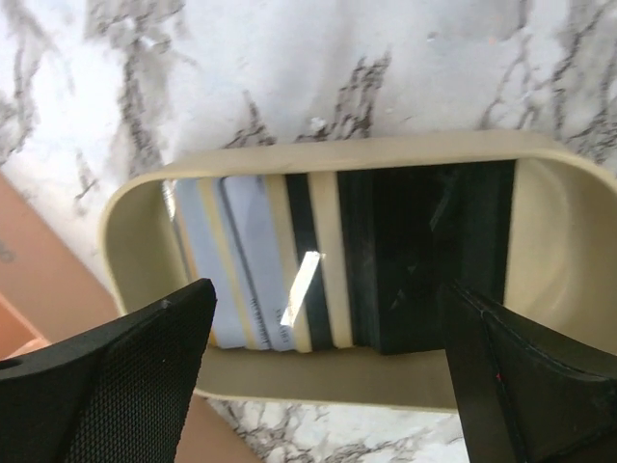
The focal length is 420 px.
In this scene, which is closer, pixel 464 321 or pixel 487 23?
pixel 464 321

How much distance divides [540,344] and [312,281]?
10.7 cm

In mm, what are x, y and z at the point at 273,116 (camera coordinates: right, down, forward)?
(-14, -47, 172)

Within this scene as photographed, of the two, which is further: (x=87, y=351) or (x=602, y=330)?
(x=602, y=330)

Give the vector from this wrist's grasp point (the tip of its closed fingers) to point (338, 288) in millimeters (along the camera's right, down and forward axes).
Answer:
(7, 4, 28)

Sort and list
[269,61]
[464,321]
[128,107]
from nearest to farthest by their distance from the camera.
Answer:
1. [464,321]
2. [269,61]
3. [128,107]

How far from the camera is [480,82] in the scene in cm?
14.6

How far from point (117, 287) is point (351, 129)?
0.113 metres

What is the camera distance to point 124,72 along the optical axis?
182 mm

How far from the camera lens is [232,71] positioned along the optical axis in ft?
0.556

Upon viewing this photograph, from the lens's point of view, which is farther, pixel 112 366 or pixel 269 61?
pixel 269 61

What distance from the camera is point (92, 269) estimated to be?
23.3 centimetres

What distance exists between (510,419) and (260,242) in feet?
0.378

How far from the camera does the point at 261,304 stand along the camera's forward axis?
0.188 meters

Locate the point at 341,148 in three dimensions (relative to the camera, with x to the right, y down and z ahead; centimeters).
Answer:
(1.2, -2.9, 14.7)

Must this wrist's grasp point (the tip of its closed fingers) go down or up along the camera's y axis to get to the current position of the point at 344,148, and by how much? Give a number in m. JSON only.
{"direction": "up", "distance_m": 0.050}

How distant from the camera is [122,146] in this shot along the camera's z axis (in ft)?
0.646

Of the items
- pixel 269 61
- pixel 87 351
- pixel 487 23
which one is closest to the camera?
pixel 87 351

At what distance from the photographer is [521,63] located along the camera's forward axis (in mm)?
140

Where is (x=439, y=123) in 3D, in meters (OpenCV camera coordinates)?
(0.050, -0.041, 0.156)

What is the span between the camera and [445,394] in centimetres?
16.0

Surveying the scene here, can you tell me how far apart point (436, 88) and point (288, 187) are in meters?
0.066

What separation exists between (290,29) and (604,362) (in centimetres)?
14.5

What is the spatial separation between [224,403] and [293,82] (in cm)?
18.8

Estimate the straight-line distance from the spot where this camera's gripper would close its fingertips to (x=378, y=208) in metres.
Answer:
0.036

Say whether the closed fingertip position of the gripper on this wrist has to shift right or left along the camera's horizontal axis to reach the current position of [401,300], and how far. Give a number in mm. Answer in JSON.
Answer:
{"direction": "right", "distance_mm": 33}

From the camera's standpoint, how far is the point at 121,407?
0.090m
